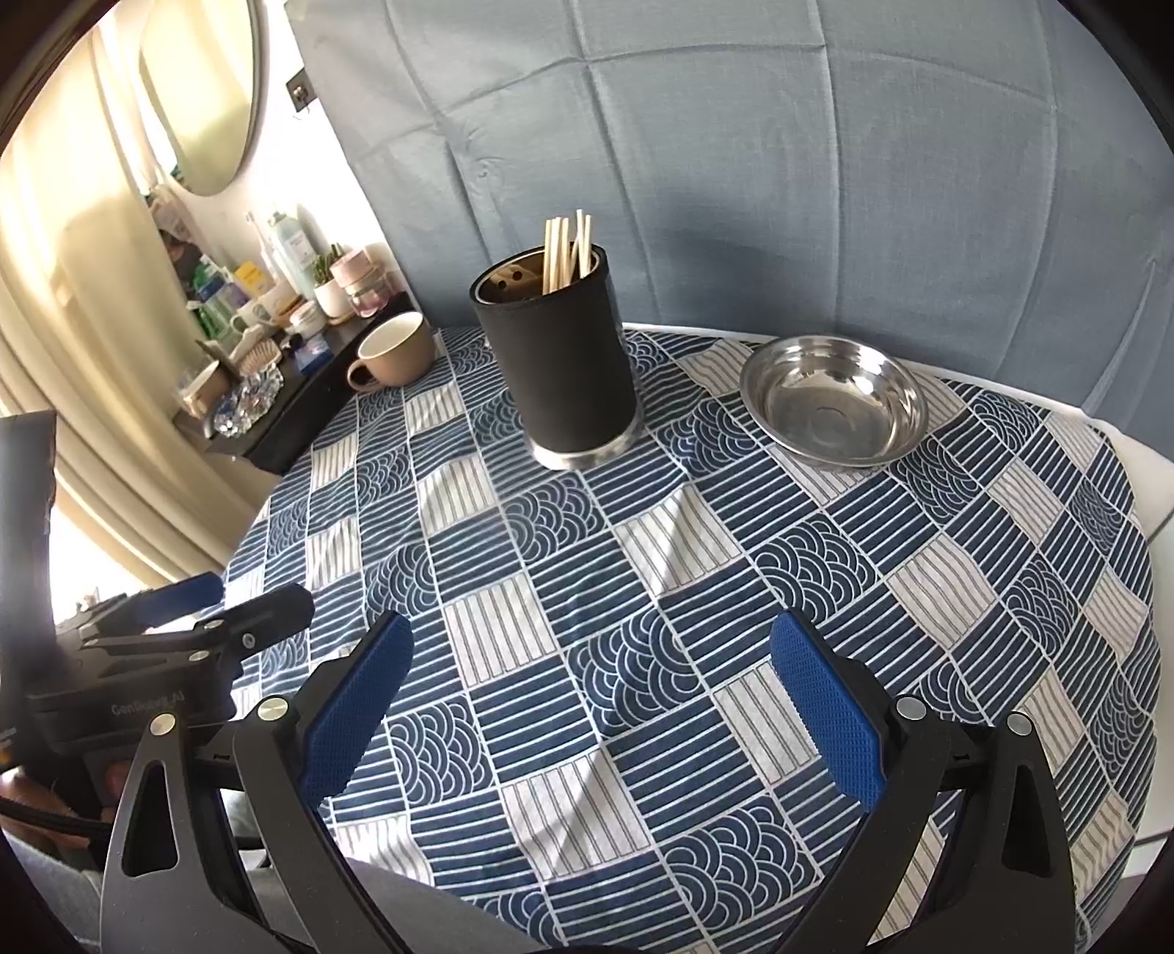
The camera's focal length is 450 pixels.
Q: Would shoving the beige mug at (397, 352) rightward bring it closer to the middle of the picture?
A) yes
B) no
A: A
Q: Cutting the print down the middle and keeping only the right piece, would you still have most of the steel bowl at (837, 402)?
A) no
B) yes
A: B
